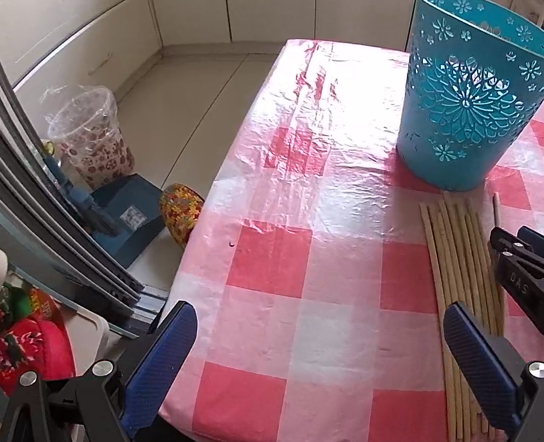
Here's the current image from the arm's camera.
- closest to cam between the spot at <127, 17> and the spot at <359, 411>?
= spot at <359, 411>
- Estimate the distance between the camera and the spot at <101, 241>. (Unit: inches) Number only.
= 26.0
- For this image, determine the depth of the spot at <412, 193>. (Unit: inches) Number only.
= 9.9
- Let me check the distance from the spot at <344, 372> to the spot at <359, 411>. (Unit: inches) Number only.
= 1.1
